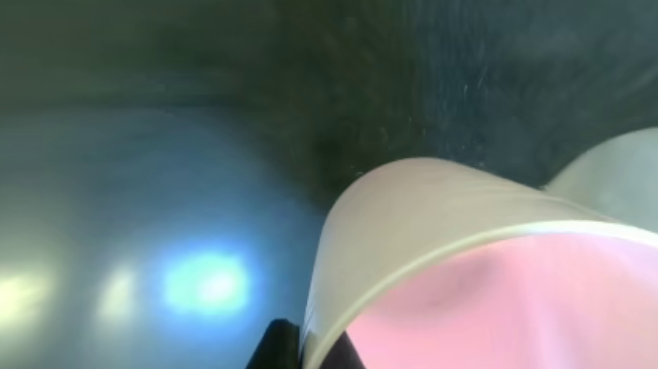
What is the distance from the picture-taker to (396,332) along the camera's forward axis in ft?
0.503

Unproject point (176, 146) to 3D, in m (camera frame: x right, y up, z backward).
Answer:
(-0.051, 0.013, -0.164)

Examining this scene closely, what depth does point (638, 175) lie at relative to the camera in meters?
0.251

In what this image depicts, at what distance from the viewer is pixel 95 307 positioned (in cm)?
16.5

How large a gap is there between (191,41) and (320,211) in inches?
2.99

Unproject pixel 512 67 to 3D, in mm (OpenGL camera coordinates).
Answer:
(73, 47, -210)

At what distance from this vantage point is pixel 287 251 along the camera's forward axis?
7.42 inches

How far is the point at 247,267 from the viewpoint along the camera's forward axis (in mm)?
183

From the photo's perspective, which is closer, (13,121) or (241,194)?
(13,121)

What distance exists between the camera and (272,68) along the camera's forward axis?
0.562 feet

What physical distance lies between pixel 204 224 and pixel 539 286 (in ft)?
0.351

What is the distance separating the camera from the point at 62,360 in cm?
16.5

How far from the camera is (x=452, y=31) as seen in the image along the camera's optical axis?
19.6 cm

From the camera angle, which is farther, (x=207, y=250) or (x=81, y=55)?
(x=207, y=250)

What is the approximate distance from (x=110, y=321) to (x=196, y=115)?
7.8 cm

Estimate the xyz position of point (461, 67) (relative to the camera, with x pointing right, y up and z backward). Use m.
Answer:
(0.050, 0.045, -0.201)

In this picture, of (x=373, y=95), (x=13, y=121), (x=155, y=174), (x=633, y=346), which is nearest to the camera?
(x=633, y=346)

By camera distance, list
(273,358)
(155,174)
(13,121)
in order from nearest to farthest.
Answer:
(273,358), (13,121), (155,174)

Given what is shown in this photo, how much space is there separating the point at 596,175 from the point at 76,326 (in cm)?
22.8

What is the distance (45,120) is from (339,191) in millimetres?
103

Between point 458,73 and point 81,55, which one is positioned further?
point 458,73

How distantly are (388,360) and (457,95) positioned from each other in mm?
107

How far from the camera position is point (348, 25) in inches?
7.02
